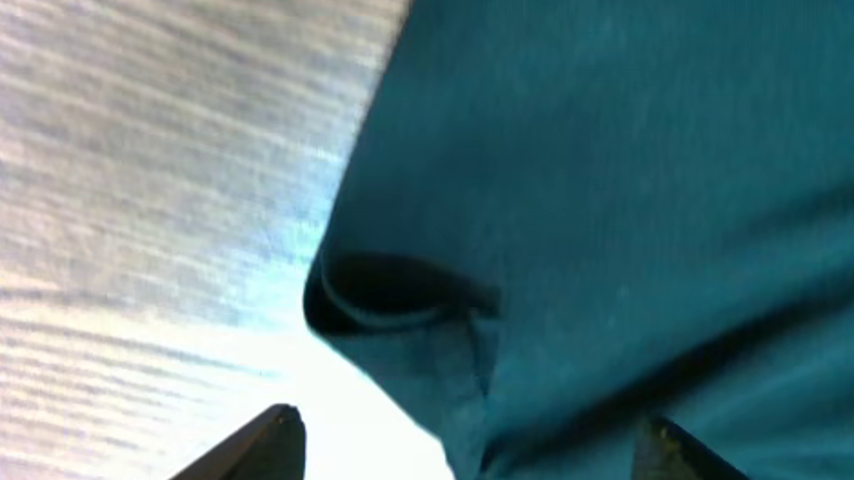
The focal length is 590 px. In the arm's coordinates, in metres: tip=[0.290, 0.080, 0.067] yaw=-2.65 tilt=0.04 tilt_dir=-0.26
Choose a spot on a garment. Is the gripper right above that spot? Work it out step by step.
Garment: pixel (691, 219)
Where the gripper would land: (477, 234)
Offset right in the picture ~ 0.058 m
Offset up in the picture ~ 0.005 m
Picture right, in the arm's axes = (cos(yaw), sin(yaw)) = (cos(-2.65), sin(-2.65)) = (-0.882, -0.472)
Picture up, in the arm's axes = (-sin(yaw), cos(yaw)) = (0.472, -0.882)
Move = offset right * picture right + offset up * picture up = 0.058 * (-0.882, -0.472) + 0.005 * (0.472, -0.882) = (-0.049, -0.032) m
Target = tip + move = (0.290, 0.080) + (-0.049, -0.032) = (0.241, 0.048) m
Distance to move = sqrt((-0.049)**2 + (-0.032)**2) = 0.059 m
Lined up (within 0.02 m)? 0.059 >= 0.02, so no
